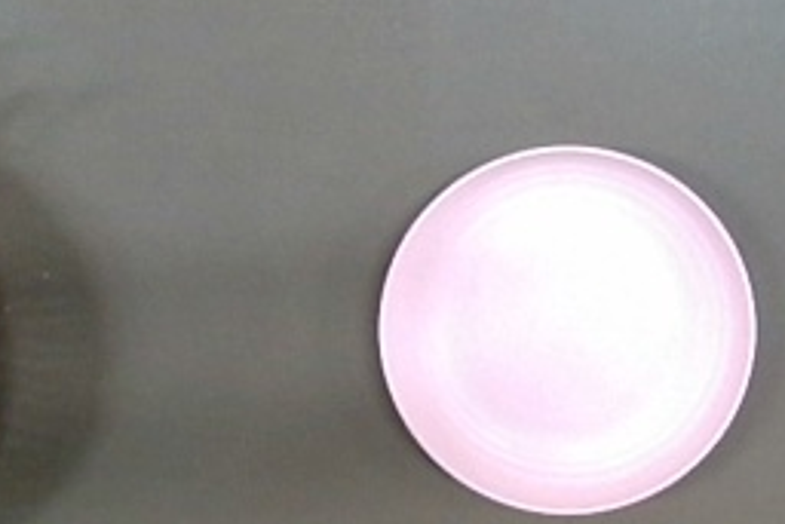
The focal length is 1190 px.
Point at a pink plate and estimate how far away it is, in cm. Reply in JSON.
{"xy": [568, 311], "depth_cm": 63.1}
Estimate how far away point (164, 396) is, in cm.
65.2
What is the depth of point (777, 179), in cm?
62.9
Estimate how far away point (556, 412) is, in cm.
63.8
